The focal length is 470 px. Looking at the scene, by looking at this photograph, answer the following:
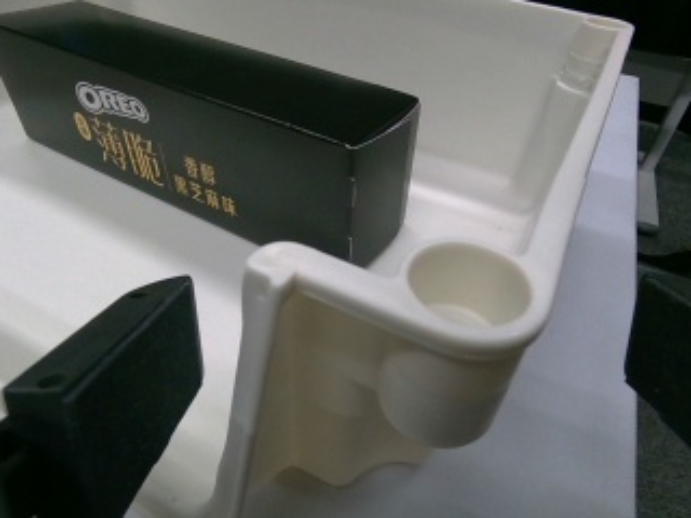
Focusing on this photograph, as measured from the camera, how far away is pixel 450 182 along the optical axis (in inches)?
9.14

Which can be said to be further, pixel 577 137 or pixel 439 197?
pixel 439 197

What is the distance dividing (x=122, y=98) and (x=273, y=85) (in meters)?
0.059

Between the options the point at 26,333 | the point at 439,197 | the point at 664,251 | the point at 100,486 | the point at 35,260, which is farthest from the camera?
the point at 664,251

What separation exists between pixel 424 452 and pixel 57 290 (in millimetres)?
133

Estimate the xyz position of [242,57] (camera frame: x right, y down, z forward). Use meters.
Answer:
(-0.039, -0.078, 0.184)

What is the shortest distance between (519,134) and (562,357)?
11.3 centimetres

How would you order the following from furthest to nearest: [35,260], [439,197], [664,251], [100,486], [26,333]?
[664,251], [439,197], [35,260], [26,333], [100,486]

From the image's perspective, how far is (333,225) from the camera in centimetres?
15.6

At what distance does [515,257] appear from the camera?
0.208 ft

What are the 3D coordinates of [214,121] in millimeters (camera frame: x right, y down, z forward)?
(-43, -46, 158)

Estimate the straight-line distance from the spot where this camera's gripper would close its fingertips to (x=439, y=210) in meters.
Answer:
0.110

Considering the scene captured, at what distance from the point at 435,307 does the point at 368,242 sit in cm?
10.1

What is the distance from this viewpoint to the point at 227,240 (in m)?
0.188

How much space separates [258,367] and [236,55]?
15.6 cm

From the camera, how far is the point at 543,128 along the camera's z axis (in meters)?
0.206

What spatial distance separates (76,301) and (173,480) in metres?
0.076

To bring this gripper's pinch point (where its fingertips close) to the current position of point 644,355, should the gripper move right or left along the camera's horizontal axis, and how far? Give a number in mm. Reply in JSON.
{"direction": "right", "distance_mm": 39}

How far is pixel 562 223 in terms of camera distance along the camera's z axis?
70mm

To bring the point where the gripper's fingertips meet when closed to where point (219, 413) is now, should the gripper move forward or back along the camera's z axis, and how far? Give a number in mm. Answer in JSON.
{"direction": "forward", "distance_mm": 22}

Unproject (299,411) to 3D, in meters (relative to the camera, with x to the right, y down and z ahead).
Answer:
(-0.009, 0.030, 0.092)

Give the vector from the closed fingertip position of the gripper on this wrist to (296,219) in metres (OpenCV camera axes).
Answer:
(-0.032, -0.020, 0.052)

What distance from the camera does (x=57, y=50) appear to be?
0.184 m

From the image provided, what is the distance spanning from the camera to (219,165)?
0.169 m

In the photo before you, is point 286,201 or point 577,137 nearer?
point 577,137

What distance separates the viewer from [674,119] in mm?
1573

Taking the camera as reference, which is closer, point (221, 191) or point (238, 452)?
point (238, 452)
